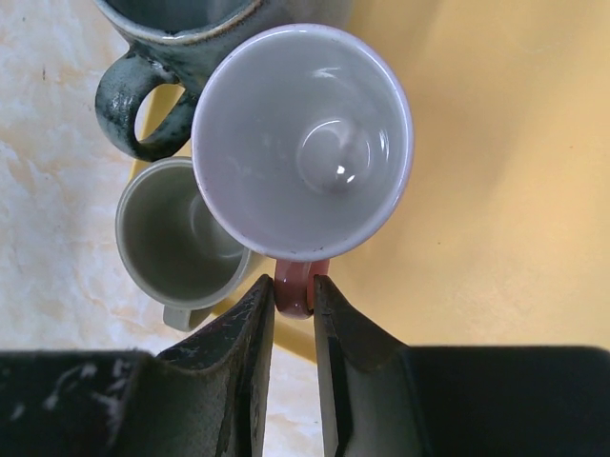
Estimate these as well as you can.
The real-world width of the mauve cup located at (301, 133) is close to 7 centimeters.
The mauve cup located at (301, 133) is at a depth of 13 centimeters.
